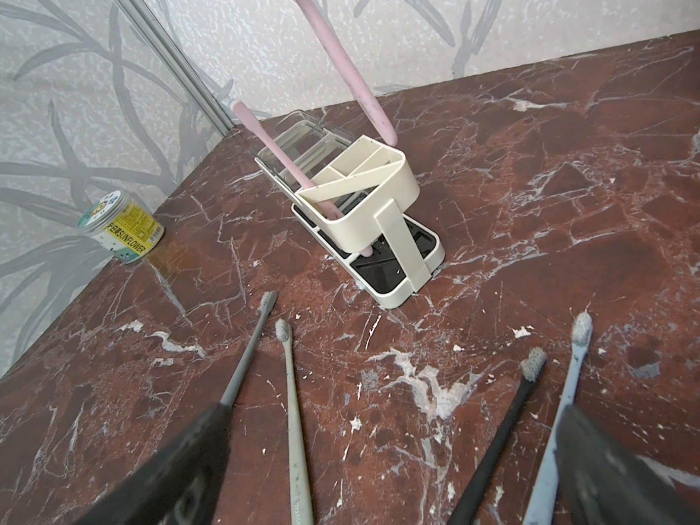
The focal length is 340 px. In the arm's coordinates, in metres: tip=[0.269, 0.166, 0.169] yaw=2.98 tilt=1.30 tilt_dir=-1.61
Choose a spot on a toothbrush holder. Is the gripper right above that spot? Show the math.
Toothbrush holder: pixel (362, 212)
Spot straight below the gripper: (498, 521)
Gap right in the picture: about -0.045 m
Gap up in the picture: about 0.154 m
Picture right, in the arm's axes = (cos(yaw), sin(yaw)) = (cos(2.98), sin(2.98)) = (-0.987, 0.161)
Picture up, in the arm's axes = (-sin(yaw), cos(yaw)) = (-0.161, -0.987)
Move = gap right * picture right + gap up * picture up = -0.045 * (-0.987, 0.161) + 0.154 * (-0.161, -0.987) = (0.020, -0.159) m
Target = tip + move = (0.269, 0.166) + (0.020, -0.159) = (0.289, 0.007) m
Length of the move = sqrt(0.020^2 + (-0.159)^2) = 0.160 m
Lined up (within 0.02 m)? 0.160 >= 0.02, so no
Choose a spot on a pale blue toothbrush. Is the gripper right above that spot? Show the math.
Pale blue toothbrush: pixel (571, 375)
Spot straight below the gripper: (498, 521)
Gap right in the picture: about 0.064 m
Gap up in the picture: about 0.067 m
Picture right, in the arm's axes = (cos(yaw), sin(yaw)) = (cos(2.98), sin(2.98)) = (-0.987, 0.161)
Picture up, in the arm's axes = (-sin(yaw), cos(yaw)) = (-0.161, -0.987)
Move = gap right * picture right + gap up * picture up = 0.064 * (-0.987, 0.161) + 0.067 * (-0.161, -0.987) = (-0.074, -0.056) m
Target = tip + move = (0.269, 0.166) + (-0.074, -0.056) = (0.195, 0.110) m
Length of the move = sqrt((-0.074)^2 + (-0.056)^2) = 0.093 m
Lined up (within 0.02 m)? 0.093 >= 0.02, so no
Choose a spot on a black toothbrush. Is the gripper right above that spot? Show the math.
Black toothbrush: pixel (498, 438)
Spot straight below the gripper: (498, 521)
Gap right in the picture: about 0.010 m
Gap up in the picture: about 0.039 m
Picture right, in the arm's axes = (cos(yaw), sin(yaw)) = (cos(2.98), sin(2.98)) = (-0.987, 0.161)
Picture up, in the arm's axes = (-sin(yaw), cos(yaw)) = (-0.161, -0.987)
Move = gap right * picture right + gap up * picture up = 0.010 * (-0.987, 0.161) + 0.039 * (-0.161, -0.987) = (-0.016, -0.037) m
Target = tip + move = (0.269, 0.166) + (-0.016, -0.037) = (0.253, 0.129) m
Length of the move = sqrt((-0.016)^2 + (-0.037)^2) = 0.040 m
Lined up (within 0.02 m)? 0.040 >= 0.02, so no
